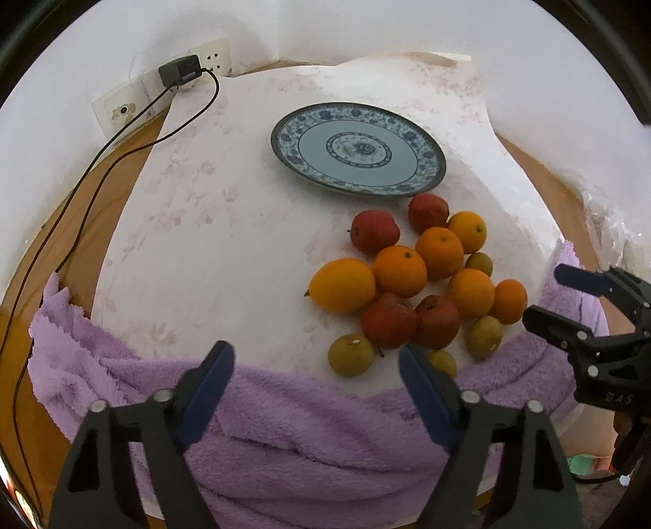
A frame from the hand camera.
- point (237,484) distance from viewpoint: 8.8 cm
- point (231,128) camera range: 25.3 cm
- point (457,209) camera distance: 20.1 cm
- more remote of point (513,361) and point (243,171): Point (243,171)
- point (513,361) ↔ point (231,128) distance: 36.3 cm
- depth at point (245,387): 12.0 cm
